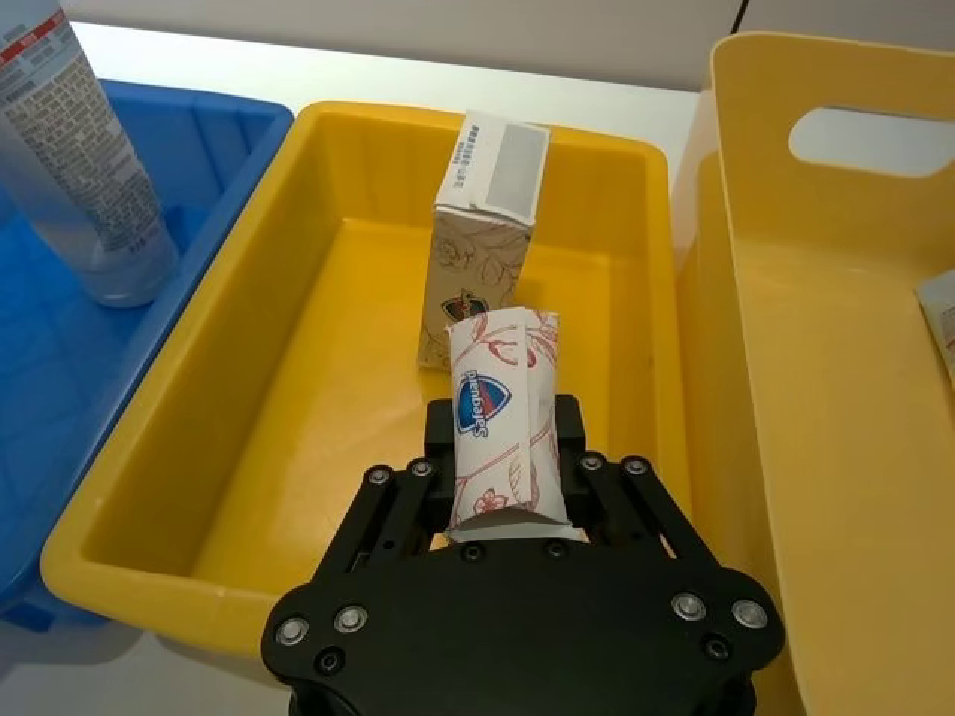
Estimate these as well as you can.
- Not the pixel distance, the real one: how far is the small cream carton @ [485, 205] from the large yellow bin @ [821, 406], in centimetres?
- 21.2 centimetres
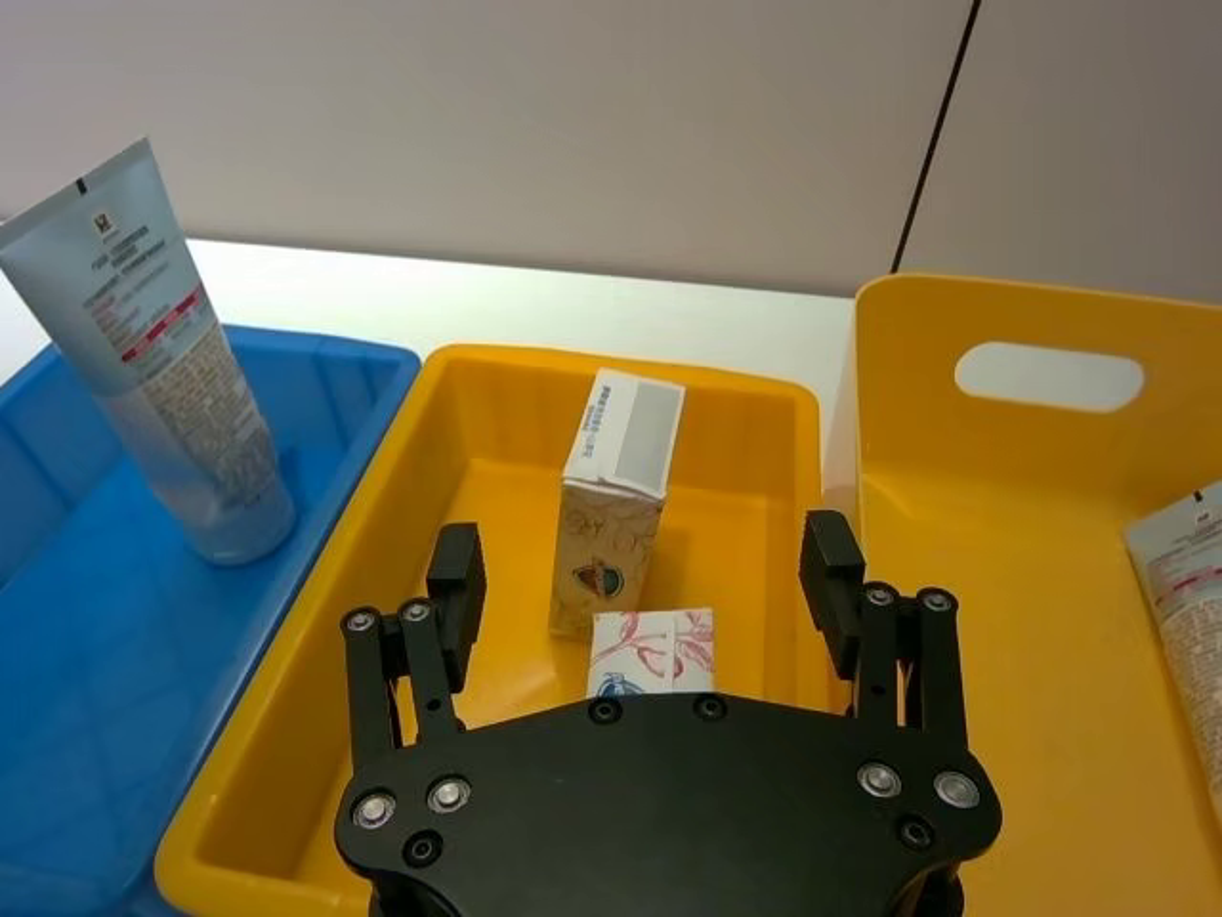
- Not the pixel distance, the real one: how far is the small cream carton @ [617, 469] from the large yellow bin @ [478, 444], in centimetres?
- 14.8 centimetres
